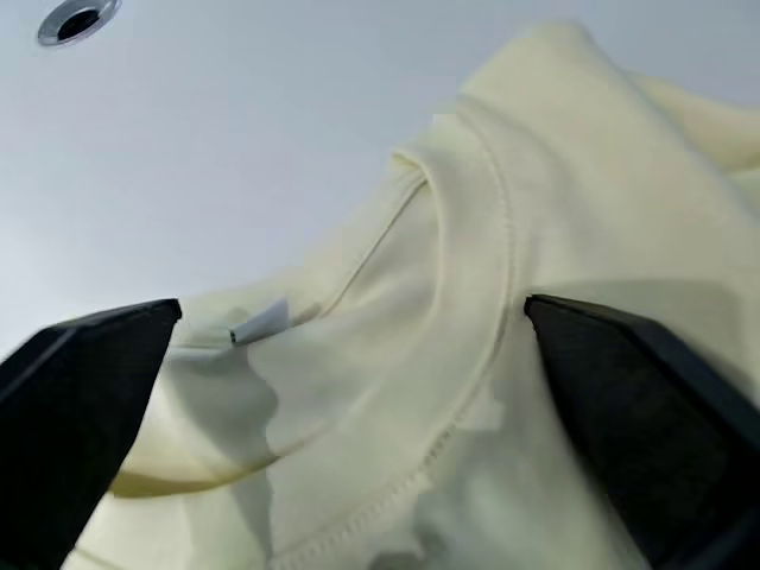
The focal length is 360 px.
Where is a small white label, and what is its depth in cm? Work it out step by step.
Position in the image: (273, 320)
Edges: (235, 344), (288, 311)
Span in the image = √((288 − 235)² + (344 − 311)²) = 62 px
Physical span ≈ 1.8 cm
Depth = focal length × physical span / span in the image = 360 × 1.8 / 62 = 10.5 cm
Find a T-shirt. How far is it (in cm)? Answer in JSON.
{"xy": [384, 434], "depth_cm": 8.8}
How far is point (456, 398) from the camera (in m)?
0.09
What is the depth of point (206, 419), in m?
0.10
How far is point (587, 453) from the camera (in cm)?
7.3
